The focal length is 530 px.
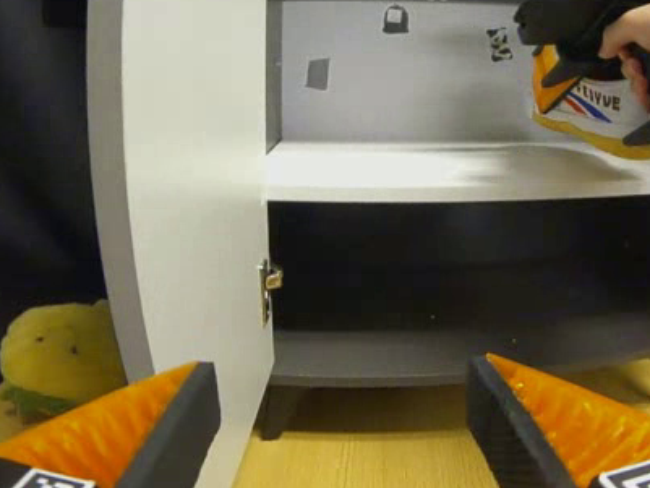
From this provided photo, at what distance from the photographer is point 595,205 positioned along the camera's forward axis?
0.687m

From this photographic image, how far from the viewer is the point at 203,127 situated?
0.790ft

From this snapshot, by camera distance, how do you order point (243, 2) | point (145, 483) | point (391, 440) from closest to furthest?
1. point (145, 483)
2. point (243, 2)
3. point (391, 440)

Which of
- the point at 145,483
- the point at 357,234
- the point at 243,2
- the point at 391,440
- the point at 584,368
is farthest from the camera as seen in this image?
the point at 357,234

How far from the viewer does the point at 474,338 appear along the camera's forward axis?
1.702 feet

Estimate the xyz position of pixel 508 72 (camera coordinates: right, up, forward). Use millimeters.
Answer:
(243, 246, 613)

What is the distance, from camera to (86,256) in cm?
85.6

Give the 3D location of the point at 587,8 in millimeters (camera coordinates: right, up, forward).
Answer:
(194, 182, 303)

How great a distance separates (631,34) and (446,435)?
48.7 cm

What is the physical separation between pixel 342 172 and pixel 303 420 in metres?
0.336

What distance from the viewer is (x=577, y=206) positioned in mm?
690

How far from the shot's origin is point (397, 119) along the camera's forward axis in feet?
2.090

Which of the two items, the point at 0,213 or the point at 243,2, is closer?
the point at 243,2

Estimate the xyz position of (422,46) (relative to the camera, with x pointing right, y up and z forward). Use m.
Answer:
(0.124, 0.277, 0.597)

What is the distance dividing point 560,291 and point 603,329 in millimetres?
107

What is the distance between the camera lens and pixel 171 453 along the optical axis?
116 mm

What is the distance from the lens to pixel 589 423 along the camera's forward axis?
0.106 metres

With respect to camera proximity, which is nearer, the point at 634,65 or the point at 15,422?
the point at 634,65

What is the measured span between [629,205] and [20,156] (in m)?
0.958

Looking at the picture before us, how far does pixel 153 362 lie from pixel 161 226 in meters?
0.060

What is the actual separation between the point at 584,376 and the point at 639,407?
97mm

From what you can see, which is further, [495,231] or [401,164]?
[495,231]

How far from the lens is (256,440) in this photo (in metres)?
0.548
